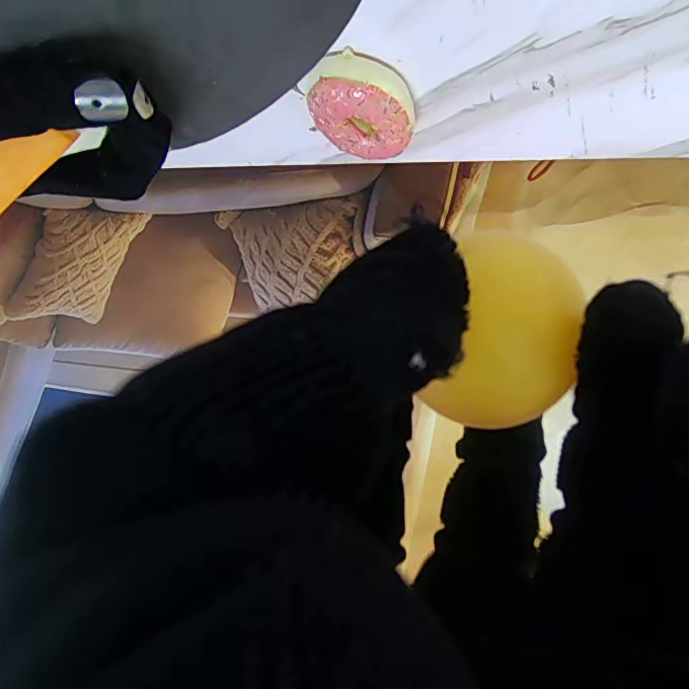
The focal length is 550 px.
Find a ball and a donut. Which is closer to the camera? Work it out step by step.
Ball: at (509, 378), depth ≈ 11.6 cm
Donut: at (356, 97), depth ≈ 39.6 cm
Compare the depths: 11.6 < 39.6
Closer to the camera: ball
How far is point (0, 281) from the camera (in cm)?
87.0
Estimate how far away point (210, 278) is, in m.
0.715
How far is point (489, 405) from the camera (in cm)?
11.9
